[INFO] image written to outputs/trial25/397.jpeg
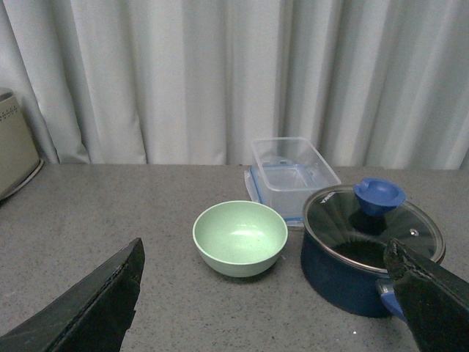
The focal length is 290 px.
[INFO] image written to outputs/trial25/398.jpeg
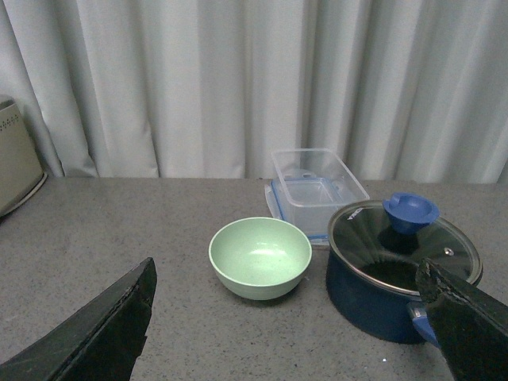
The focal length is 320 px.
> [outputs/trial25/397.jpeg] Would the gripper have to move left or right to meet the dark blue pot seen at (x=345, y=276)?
right
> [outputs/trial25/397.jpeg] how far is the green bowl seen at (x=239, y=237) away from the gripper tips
37.8 cm
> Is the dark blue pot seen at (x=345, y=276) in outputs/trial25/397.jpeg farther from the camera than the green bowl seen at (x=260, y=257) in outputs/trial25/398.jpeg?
nope
